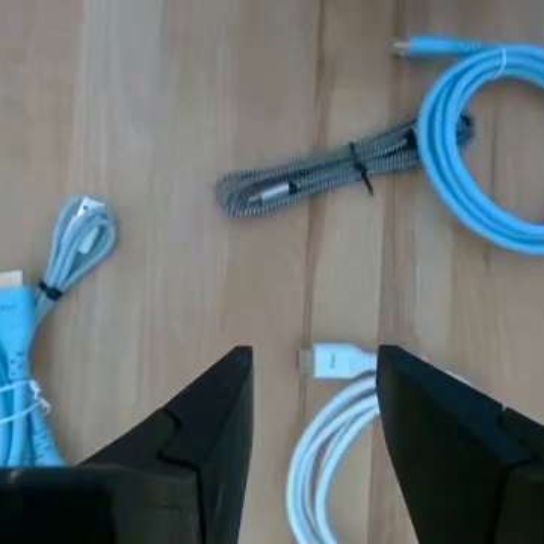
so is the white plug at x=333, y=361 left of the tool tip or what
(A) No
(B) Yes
A

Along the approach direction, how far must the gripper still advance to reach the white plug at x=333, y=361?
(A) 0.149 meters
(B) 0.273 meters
A

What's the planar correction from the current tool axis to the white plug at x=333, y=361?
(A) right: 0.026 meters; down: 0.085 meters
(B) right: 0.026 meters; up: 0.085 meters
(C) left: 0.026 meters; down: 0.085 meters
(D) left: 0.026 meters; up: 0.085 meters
A

